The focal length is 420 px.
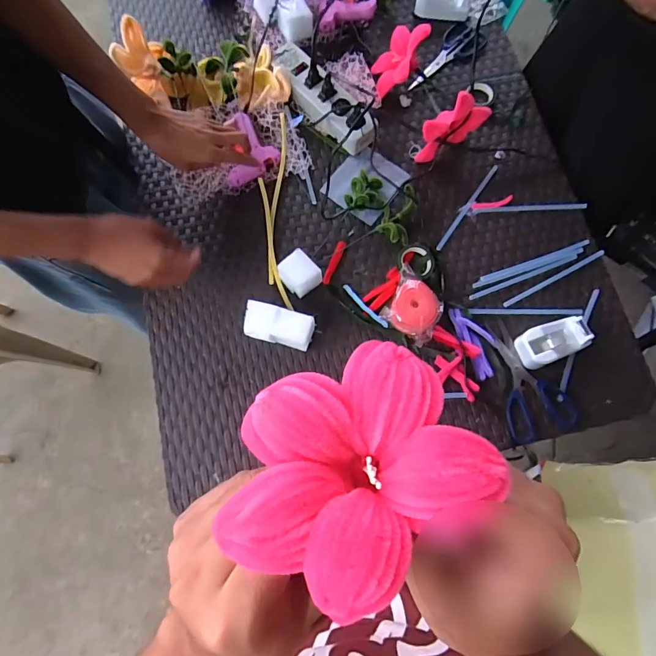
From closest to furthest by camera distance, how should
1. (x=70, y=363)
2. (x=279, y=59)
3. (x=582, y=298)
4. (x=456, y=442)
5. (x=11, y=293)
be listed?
(x=456, y=442)
(x=582, y=298)
(x=279, y=59)
(x=70, y=363)
(x=11, y=293)

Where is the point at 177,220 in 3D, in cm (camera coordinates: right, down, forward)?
(-25.4, -18.1, 71.2)

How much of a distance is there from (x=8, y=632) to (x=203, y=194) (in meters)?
1.451

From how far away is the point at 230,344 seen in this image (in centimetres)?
65.4

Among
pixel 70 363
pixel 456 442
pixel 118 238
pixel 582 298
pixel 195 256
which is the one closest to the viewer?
pixel 456 442

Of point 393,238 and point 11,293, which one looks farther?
point 11,293

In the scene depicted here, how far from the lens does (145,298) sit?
67.0 cm

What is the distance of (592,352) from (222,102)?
2.399ft

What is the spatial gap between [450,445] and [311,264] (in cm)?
49.9

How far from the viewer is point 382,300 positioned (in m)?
0.659

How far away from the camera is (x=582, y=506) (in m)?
0.946

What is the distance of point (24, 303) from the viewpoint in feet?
4.711

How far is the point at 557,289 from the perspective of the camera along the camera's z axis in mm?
673

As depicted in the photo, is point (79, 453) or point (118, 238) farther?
point (79, 453)

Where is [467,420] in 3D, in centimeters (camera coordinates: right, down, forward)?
(20.4, 13.4, 61.7)

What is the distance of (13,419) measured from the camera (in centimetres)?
137.6

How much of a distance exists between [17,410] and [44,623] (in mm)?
650

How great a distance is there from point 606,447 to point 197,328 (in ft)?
4.230

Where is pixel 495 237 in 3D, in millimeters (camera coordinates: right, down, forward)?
(279, -151, 702)

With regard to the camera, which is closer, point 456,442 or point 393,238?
point 456,442

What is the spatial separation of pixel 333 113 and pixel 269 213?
20.4 cm

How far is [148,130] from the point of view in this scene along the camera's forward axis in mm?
586

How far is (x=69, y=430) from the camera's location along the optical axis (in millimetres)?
1313
